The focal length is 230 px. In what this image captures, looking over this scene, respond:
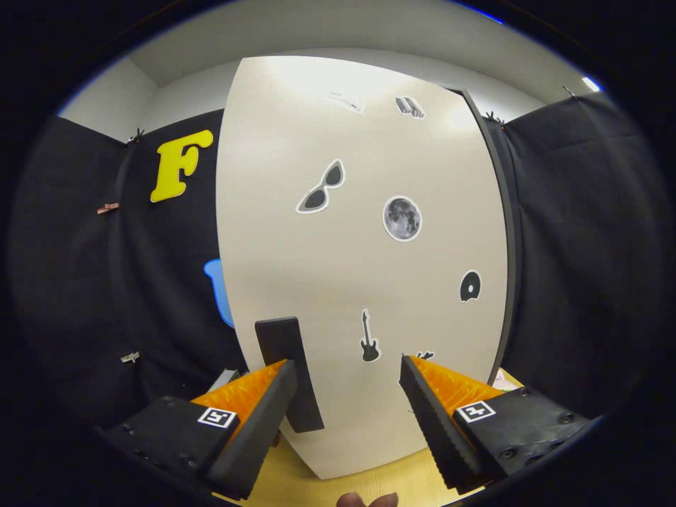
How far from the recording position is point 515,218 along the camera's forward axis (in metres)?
0.964

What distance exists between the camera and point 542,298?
84.4 centimetres

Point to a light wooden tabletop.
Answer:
(341, 484)

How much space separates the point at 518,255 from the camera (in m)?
0.980

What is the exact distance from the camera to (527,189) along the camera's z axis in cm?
89.6

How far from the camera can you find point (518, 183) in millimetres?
946

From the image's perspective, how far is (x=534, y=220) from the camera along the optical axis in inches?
35.03

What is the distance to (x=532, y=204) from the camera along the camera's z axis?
2.896 feet

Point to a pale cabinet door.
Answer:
[353,267]
